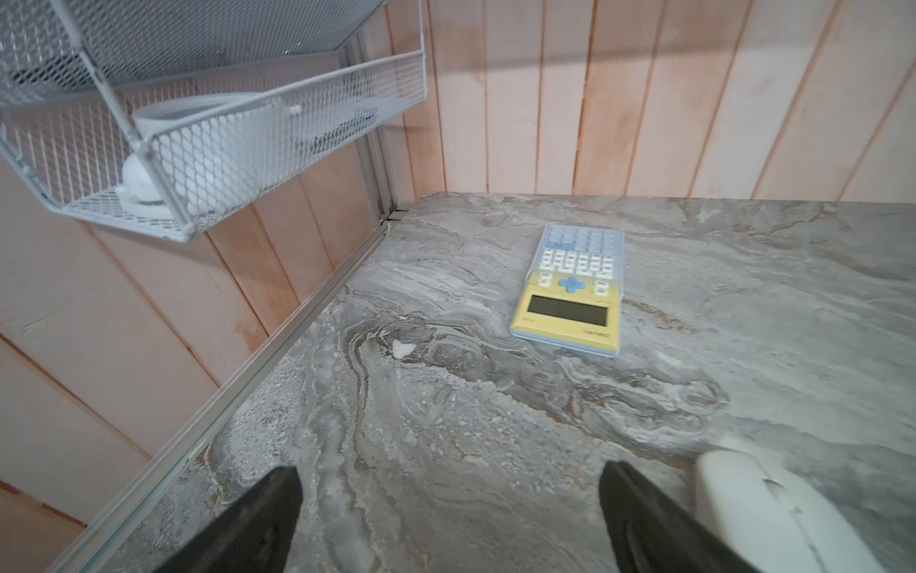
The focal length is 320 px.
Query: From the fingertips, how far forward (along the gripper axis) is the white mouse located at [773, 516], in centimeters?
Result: 1.9 centimetres
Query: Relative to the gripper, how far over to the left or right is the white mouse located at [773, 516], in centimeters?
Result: 13.8 centimetres right
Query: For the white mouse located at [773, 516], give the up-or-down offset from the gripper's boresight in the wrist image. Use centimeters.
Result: 5.3 centimetres down
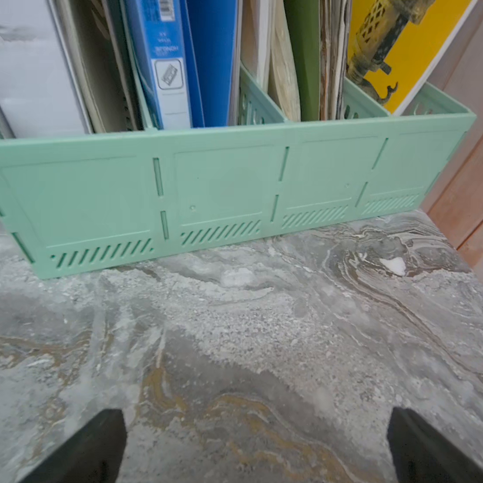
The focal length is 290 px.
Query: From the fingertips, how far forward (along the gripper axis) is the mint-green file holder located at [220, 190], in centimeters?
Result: 12.5 centimetres
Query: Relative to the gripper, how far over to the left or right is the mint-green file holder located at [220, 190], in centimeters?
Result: 2.7 centimetres left
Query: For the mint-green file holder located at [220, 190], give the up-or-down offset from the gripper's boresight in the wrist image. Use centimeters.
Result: 3.9 centimetres up
